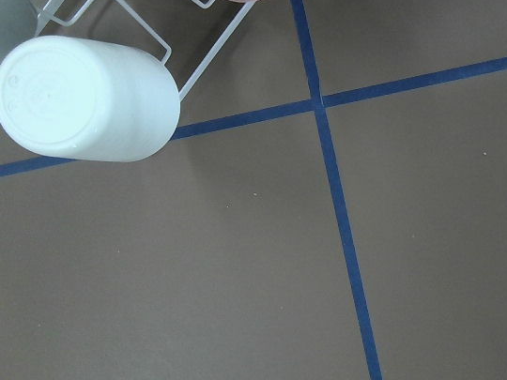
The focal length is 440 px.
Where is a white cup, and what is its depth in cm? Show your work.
Position in the image: (82, 98)
Edges: (82, 158), (95, 42)
Apparent size = √((95 − 82)² + (158 − 42)²) = 117 px
Real size ≈ 5.8 cm
Distance from the camera = focal length × real size / apparent size = 440 × 5.8 / 117 = 21.8 cm
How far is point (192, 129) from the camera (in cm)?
36.3
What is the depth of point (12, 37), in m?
0.269
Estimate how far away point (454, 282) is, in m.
0.364
